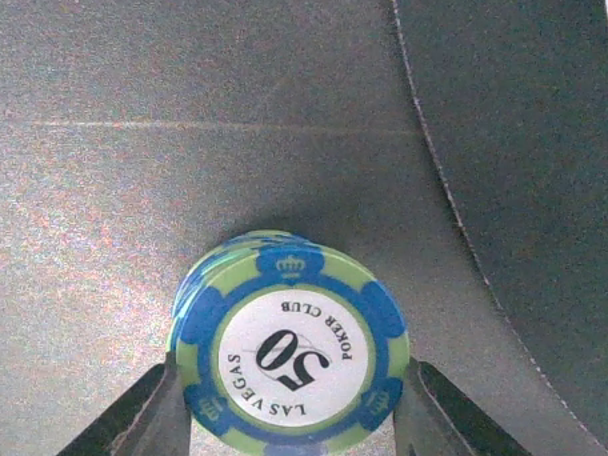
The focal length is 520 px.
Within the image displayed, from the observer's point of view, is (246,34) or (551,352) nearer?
(246,34)

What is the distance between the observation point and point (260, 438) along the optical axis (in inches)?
3.45

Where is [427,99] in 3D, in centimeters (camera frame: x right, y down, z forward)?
(2.8, -2.9, 11.8)

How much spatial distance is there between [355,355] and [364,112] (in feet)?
0.190

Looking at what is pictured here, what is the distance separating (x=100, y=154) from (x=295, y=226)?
49 millimetres

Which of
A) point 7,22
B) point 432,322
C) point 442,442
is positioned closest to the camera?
point 442,442

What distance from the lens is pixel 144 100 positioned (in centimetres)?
11.6

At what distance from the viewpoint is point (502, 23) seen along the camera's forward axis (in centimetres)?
11.5

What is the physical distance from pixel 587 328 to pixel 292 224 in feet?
0.258

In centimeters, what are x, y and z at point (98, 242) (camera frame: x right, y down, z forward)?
(-5.0, 0.3, 12.4)

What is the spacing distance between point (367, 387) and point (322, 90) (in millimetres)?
66

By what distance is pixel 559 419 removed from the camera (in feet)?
0.467

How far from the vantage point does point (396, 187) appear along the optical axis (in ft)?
0.409

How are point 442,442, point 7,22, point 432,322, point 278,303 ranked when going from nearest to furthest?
point 442,442 < point 278,303 < point 7,22 < point 432,322

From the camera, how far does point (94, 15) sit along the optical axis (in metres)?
0.111

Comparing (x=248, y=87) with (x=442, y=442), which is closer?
(x=442, y=442)

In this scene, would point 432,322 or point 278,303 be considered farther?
point 432,322

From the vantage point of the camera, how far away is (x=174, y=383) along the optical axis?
8.0 centimetres

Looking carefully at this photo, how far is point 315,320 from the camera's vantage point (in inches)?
3.36

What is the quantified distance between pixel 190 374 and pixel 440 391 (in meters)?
0.039

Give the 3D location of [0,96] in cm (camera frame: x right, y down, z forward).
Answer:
(-7.0, -3.0, 11.4)

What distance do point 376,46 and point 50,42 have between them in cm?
7.3

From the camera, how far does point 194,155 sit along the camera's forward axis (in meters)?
0.120
